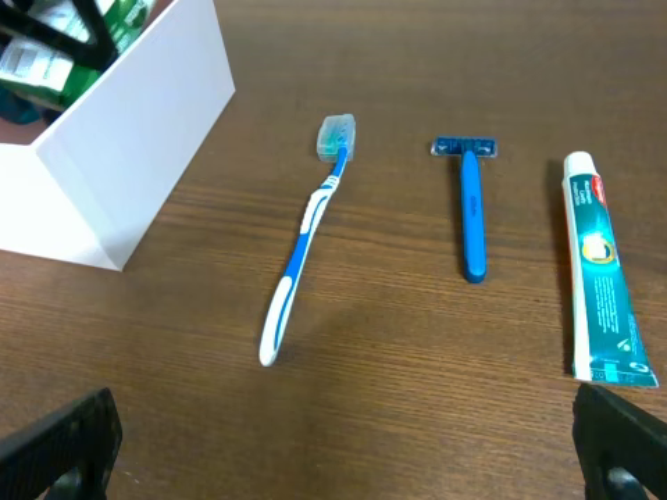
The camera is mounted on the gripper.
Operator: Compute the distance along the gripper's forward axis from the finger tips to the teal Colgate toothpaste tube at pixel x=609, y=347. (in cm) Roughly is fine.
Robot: 10
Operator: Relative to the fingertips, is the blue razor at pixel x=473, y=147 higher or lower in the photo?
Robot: Higher
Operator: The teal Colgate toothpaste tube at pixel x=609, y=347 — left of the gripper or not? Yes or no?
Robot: No
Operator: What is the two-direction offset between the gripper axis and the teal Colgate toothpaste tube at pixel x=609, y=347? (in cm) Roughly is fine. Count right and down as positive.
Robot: 13, 6
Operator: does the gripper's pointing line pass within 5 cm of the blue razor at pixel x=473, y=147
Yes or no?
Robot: No
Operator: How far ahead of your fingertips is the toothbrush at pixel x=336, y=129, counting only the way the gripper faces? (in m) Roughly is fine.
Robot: 0.25
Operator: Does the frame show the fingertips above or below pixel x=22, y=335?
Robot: Below
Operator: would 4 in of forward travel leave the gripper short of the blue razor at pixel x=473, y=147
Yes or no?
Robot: Yes
